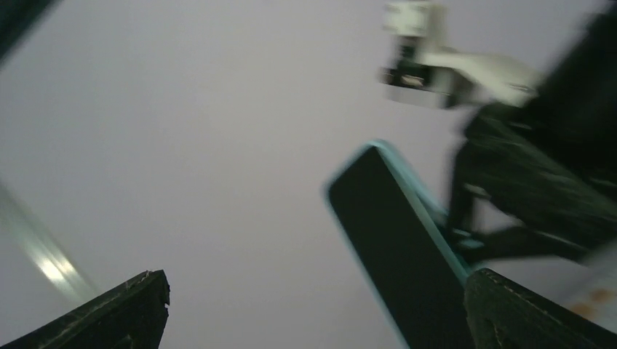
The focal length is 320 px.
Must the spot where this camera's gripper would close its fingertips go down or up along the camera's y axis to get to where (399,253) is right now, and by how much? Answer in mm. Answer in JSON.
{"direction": "down", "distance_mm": 19}

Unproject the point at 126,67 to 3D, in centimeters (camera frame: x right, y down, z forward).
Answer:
(-31.7, -18.3, 54.1)

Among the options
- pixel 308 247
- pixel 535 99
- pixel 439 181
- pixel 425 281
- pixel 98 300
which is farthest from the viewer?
pixel 308 247

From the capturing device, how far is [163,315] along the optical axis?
9.3 centimetres

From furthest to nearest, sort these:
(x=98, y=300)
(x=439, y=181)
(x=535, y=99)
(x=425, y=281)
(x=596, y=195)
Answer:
(x=439, y=181) > (x=425, y=281) > (x=535, y=99) > (x=596, y=195) > (x=98, y=300)

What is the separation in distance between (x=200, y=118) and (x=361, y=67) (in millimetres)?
283

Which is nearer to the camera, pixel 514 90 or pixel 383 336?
pixel 514 90

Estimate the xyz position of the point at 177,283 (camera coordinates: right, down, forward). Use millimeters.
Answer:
(-241, 200, 571)

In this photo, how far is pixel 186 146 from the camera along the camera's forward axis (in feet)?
1.786

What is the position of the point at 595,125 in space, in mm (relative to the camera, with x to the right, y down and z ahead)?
(104, -17, 113)

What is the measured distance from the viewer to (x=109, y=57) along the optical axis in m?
0.542

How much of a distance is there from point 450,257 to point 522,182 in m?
0.077

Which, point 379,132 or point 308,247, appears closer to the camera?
point 379,132

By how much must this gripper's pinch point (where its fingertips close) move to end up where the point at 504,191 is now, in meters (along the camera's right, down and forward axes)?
(0.083, -0.027, 0.040)

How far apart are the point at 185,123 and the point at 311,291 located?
363 millimetres

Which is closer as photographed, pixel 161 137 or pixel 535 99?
pixel 535 99

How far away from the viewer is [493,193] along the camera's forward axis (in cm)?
14.2

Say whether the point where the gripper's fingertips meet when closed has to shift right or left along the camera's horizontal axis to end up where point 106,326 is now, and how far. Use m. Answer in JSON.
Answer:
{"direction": "left", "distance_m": 0.046}

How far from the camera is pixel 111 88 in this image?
547mm

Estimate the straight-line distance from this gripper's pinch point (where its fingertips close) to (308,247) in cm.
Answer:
45.5

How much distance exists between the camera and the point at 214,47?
1.717 ft

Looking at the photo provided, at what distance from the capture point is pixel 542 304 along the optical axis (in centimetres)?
6.7

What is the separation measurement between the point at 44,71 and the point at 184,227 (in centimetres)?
37.5

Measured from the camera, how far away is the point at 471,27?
1.556 ft

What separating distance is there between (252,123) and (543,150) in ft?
1.488

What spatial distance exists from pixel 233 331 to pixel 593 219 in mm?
589

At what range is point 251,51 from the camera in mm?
518
